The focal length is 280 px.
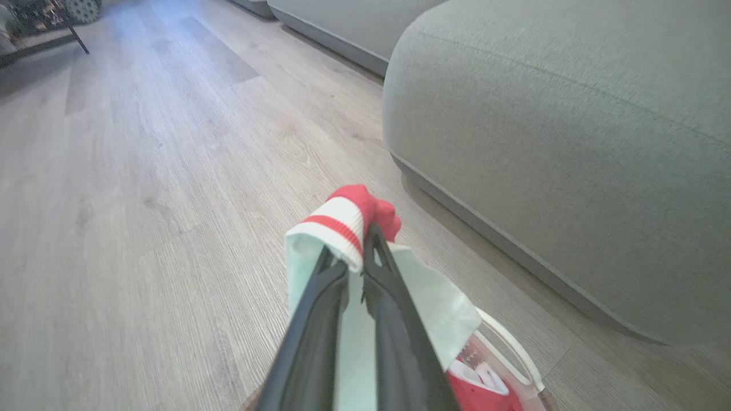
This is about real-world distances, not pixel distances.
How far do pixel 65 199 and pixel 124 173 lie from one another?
6.25 inches

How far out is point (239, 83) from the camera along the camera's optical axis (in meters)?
1.067

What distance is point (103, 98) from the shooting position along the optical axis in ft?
3.596

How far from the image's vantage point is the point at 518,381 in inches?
10.95

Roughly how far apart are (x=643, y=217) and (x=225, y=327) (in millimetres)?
589

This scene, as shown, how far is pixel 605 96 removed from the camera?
0.260 meters

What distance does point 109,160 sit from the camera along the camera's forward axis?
2.667 feet

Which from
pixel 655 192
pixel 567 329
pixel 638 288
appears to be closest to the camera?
pixel 655 192

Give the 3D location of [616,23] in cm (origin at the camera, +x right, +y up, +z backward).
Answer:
(29.0, 19.7, -29.8)

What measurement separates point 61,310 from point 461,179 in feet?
2.587

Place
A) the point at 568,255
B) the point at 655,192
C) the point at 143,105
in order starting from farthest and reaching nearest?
the point at 143,105
the point at 568,255
the point at 655,192

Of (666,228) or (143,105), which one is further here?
(143,105)

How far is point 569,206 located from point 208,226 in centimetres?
65.9

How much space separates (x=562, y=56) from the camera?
0.963 ft

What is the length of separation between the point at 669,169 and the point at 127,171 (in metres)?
1.086

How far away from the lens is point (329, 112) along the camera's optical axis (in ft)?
2.899

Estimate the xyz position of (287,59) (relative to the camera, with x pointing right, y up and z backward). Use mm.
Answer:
(-316, 577, -1172)

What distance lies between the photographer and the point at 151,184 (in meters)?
0.730

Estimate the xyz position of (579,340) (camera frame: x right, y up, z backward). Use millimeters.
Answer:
(340, -226, -418)

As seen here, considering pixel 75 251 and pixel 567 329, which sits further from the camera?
pixel 75 251

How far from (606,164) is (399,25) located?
2.061ft

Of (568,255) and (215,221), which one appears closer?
(568,255)

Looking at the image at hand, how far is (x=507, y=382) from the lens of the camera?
29.1cm
